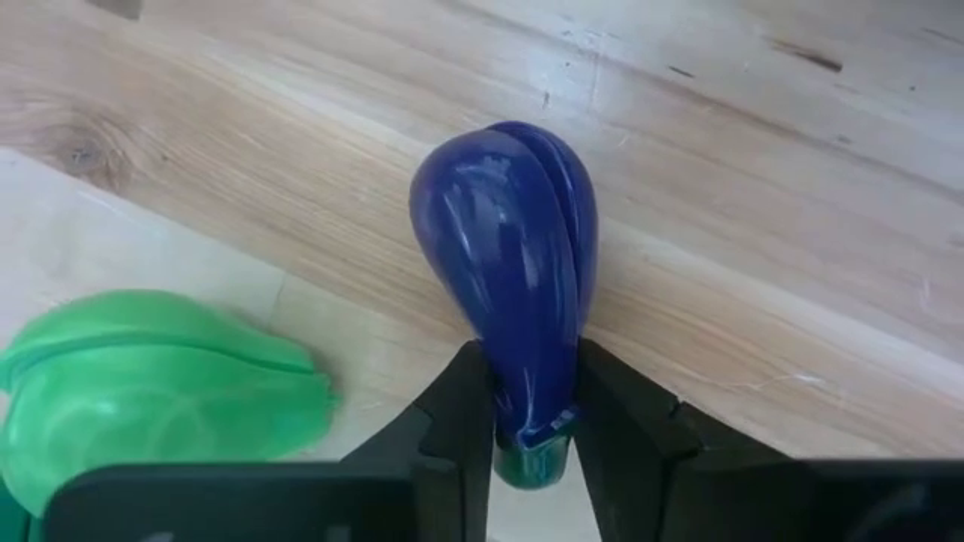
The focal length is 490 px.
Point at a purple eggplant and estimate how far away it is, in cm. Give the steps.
Pixel: (503, 200)
Edge pixels: (477, 131), (575, 415)
Apparent size = √((575 - 477)² + (415 - 131)²) = 300 px
Actual size ≈ 5.7 cm
Depth = focal length · actual size / apparent size = 490 · 5.7 / 300 = 9.3 cm
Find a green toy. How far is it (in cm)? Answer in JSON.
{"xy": [145, 381], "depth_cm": 8.9}
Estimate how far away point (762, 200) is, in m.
0.113
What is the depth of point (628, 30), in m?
0.112
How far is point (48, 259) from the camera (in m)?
0.132
